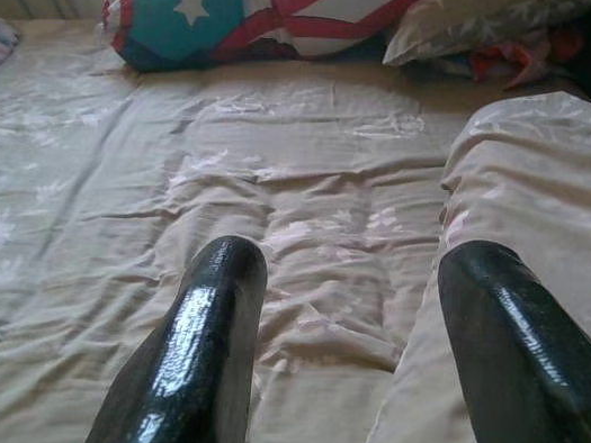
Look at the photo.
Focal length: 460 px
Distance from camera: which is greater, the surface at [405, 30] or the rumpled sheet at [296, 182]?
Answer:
Probably the surface at [405, 30].
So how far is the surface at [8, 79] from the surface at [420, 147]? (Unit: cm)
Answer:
88.1 cm or so.
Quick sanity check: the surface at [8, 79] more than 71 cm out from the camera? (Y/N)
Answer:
Y.
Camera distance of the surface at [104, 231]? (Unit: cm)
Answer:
Somewhere near 62.1 cm.
